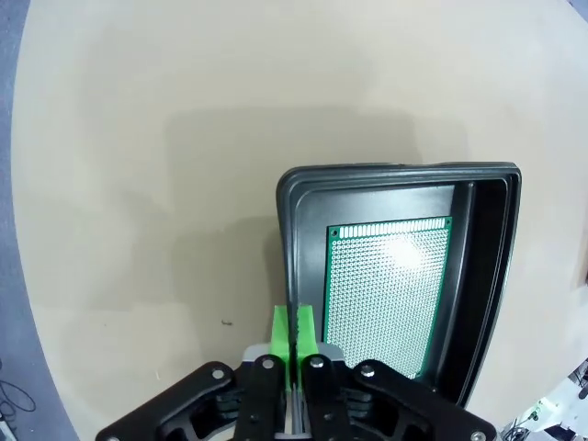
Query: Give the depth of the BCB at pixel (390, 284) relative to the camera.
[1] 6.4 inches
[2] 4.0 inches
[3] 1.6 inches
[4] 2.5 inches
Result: 1
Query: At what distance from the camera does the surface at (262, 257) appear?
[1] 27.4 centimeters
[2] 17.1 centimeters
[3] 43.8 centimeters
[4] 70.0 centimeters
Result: 2
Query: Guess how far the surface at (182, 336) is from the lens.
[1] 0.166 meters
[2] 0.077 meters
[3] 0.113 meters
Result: 1
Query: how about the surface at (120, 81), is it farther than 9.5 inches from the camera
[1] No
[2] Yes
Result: 1
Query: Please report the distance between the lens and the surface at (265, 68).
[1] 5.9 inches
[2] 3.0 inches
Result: 1
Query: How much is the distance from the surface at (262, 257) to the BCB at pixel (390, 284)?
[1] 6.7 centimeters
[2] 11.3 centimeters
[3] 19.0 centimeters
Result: 1
